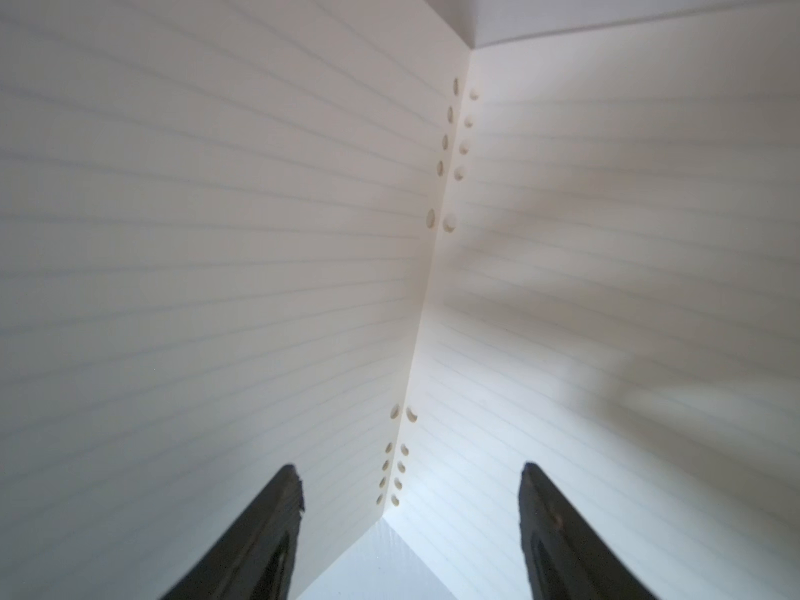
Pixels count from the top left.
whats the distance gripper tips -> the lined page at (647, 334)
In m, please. 0.082
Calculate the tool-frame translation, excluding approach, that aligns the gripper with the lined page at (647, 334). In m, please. right by 0.072 and up by 0.035
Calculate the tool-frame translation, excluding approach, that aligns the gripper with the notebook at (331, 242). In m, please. left by 0.021 and up by 0.057
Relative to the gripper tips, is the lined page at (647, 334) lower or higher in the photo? higher
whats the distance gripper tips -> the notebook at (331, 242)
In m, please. 0.069
